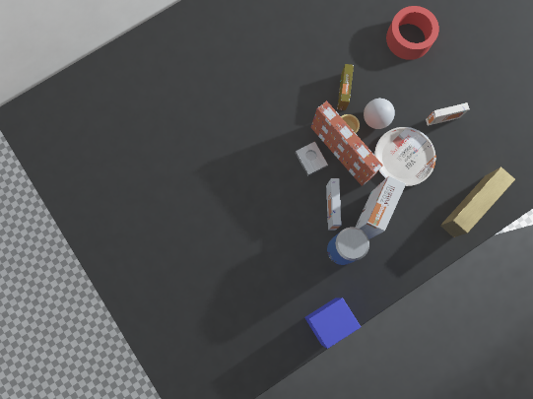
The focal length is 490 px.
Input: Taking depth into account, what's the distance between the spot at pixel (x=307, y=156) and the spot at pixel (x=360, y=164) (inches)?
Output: 5.3 inches
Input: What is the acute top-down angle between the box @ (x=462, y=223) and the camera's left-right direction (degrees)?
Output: 47 degrees
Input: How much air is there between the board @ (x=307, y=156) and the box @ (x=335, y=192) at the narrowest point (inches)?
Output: 1.5 inches
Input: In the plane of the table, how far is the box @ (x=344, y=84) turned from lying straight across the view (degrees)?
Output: 82 degrees
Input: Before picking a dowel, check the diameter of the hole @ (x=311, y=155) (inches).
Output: 1.0 inches
